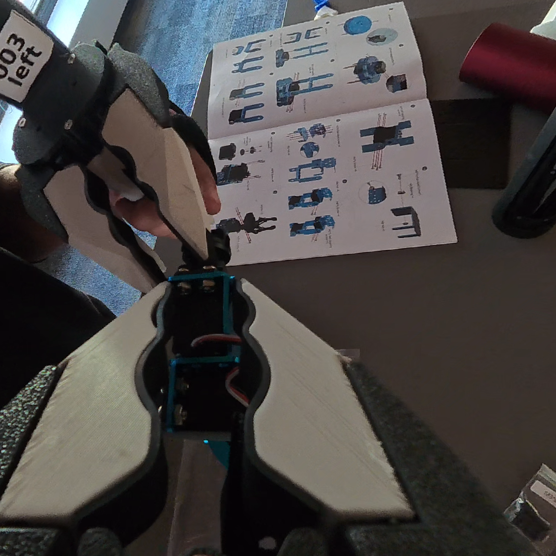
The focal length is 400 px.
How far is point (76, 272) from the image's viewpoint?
5.964ft

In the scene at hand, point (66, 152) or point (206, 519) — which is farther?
point (206, 519)

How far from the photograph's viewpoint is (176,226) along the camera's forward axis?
15.5cm

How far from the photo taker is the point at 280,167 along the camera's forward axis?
1.821 ft

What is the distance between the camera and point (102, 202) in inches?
7.31

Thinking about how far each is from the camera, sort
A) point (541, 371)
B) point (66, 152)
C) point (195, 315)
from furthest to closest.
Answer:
point (541, 371), point (66, 152), point (195, 315)

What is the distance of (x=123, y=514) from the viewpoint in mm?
61

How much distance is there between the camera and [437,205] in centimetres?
50.4

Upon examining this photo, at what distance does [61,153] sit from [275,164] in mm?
384

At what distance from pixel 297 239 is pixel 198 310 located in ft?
1.206

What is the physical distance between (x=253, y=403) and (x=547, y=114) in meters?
0.582

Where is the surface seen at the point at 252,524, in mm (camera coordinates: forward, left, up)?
(208, 15, -138)

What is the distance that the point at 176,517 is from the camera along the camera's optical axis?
36.4 cm

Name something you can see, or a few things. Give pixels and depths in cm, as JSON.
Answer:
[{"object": "blue-bracketed servo assembly", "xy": [199, 357], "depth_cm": 13.5}, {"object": "worktop", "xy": [399, 339], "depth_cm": 43.4}, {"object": "open instruction booklet", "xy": [327, 139], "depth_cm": 56.5}]

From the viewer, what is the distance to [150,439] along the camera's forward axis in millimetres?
69

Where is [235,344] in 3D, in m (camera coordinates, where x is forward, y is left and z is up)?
(0.138, 0.016, -0.024)

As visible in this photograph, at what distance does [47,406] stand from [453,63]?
65.9 centimetres

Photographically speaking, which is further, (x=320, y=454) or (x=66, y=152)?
(x=66, y=152)
